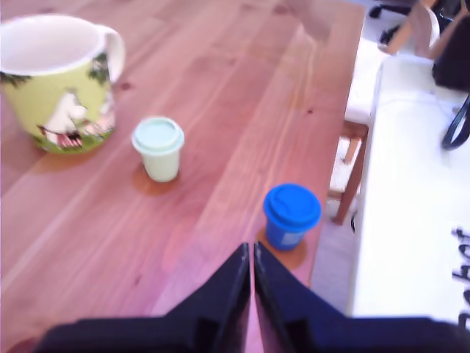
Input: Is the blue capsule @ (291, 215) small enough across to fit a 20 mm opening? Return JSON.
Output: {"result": false}
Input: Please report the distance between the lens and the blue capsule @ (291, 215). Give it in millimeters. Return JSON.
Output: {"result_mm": 202}
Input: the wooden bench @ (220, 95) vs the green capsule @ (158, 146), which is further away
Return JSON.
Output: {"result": "wooden bench"}
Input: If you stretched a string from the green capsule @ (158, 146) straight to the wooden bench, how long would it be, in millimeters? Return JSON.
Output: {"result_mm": 135}
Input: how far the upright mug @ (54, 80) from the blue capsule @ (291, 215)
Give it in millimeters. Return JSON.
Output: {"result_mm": 175}
